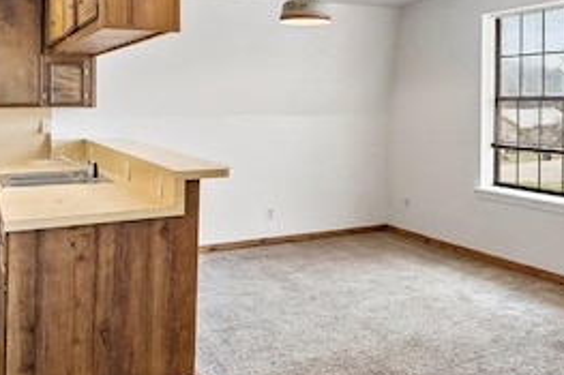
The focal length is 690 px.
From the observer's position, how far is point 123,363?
351cm

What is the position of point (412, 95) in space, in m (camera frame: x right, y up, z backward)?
(1.34, 0.94, -6.89)

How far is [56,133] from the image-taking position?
19.9ft

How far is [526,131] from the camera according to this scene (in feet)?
18.3

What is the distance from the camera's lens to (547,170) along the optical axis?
17.5 feet

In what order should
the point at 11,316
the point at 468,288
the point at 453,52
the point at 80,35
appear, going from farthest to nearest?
the point at 453,52 > the point at 468,288 > the point at 80,35 > the point at 11,316

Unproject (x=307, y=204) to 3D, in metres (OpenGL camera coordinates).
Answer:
(0.29, -0.16, -7.13)

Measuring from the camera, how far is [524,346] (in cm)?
389

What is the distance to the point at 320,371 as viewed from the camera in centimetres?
377

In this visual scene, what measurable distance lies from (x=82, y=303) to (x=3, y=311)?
1.12ft

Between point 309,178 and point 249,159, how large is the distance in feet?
2.17

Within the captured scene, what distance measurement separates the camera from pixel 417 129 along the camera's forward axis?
22.5 ft

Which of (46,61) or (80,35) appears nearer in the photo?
(80,35)

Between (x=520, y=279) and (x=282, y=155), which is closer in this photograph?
(x=520, y=279)

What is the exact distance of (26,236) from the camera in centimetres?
331

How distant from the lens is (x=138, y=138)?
636 cm

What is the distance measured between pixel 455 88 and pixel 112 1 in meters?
3.83

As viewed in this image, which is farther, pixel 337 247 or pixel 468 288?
pixel 337 247

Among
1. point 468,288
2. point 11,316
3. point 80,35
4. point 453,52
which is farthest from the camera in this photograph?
point 453,52

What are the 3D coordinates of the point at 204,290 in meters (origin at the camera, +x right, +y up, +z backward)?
(-0.51, -0.73, -5.45)

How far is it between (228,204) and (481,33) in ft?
9.37

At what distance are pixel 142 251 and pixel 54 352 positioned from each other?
52 cm

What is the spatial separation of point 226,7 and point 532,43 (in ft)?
9.22
